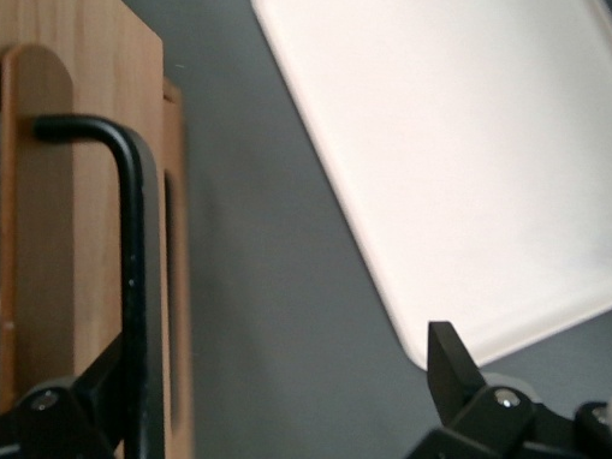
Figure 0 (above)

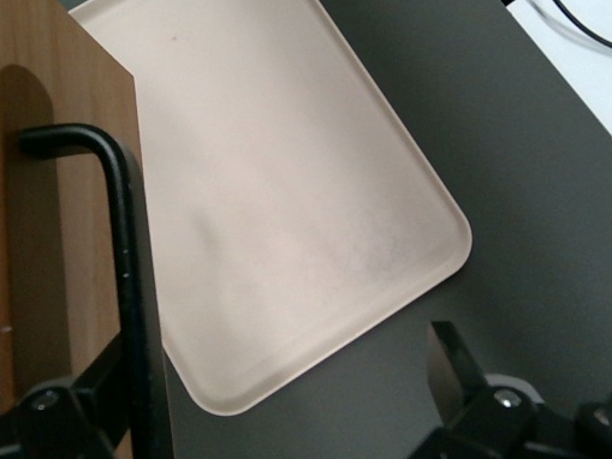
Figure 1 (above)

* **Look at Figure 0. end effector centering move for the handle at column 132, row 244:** left 4 cm and up 4 cm
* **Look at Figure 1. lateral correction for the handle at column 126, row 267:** left
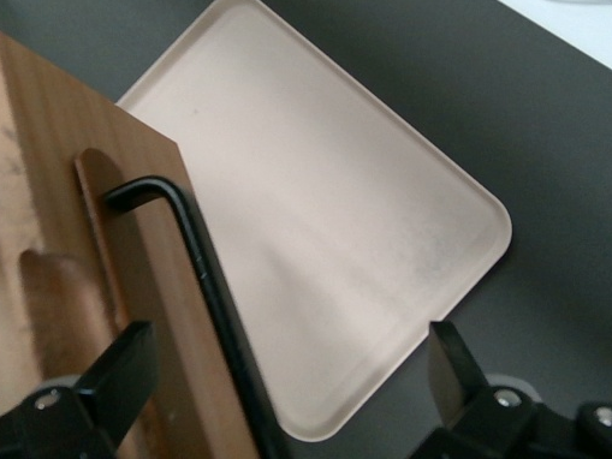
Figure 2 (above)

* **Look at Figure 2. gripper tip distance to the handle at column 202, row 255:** 4 cm
